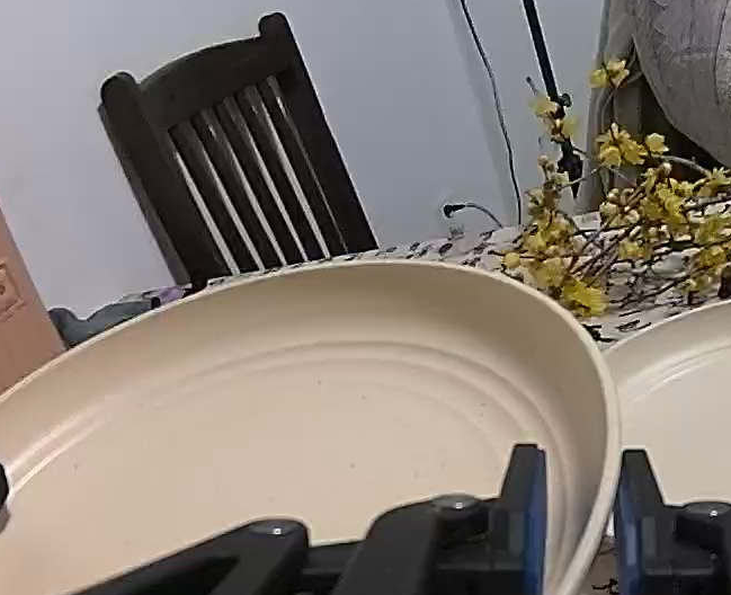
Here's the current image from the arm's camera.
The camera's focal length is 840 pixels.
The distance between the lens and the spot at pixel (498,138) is 202.4 cm.
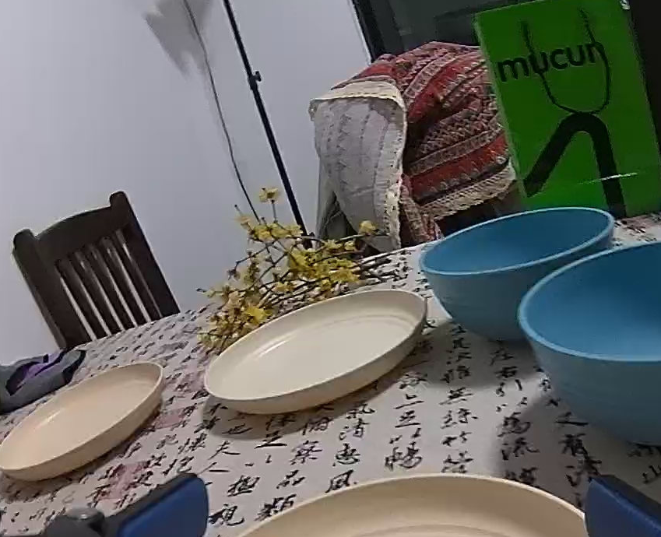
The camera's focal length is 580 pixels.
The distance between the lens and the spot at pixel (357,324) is 56.3 cm.
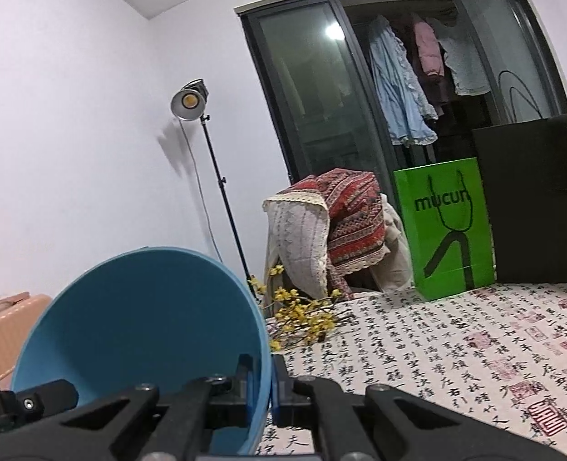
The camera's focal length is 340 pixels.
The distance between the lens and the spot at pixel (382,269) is 134.2 cm.
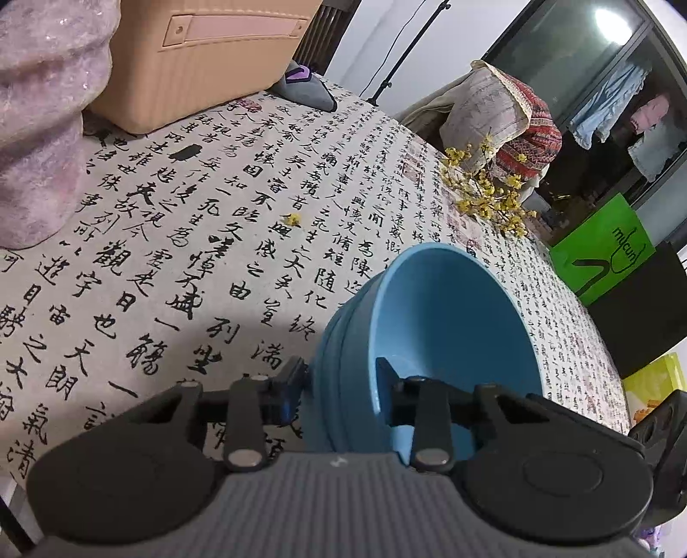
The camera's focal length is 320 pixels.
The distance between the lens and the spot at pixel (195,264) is 23.0 cm.
